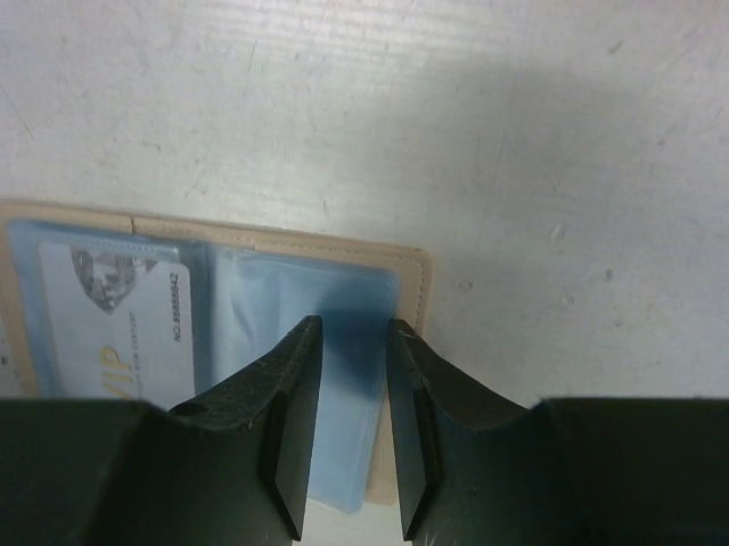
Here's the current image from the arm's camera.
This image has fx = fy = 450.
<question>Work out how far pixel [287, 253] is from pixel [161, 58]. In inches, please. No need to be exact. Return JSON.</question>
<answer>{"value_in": 3}</answer>
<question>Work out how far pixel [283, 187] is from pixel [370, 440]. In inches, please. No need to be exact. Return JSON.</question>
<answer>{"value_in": 4}</answer>
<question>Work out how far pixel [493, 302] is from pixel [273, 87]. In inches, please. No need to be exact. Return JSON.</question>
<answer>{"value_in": 4}</answer>
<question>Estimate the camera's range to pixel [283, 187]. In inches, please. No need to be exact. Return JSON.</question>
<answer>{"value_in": 6}</answer>
